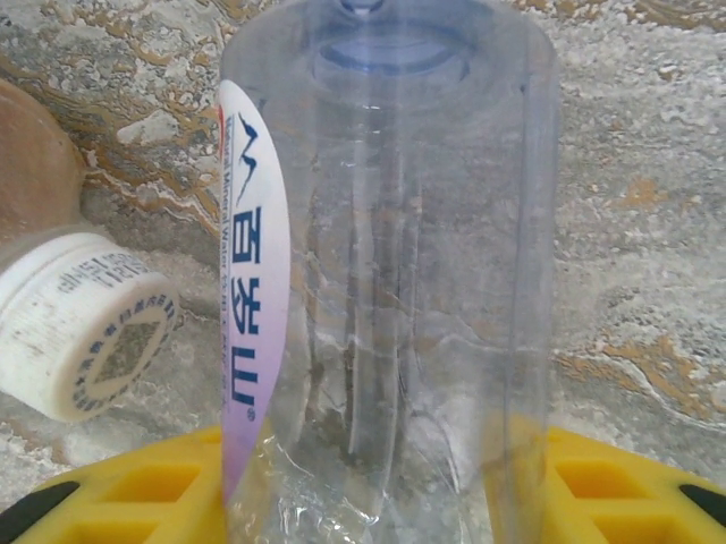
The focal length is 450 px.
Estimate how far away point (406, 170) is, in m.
0.11
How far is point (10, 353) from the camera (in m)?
0.07
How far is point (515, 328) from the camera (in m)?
0.10
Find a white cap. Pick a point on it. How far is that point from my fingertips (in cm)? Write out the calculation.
Where the fingertips would meet: at (374, 439), depth ≈ 9.3 cm
White cap: at (86, 314), depth ≈ 6.9 cm
Forward = object depth − fingertip depth = 6.9 − 9.3 = -2.4 cm
Right of the fingertips ≈ -4.5 cm
Down from the fingertips ≈ -2.8 cm
Total distance = √(forward² + right² + down²) = √((-2.4)² + (-4.5)² + (-2.8)²) = 5.8 cm
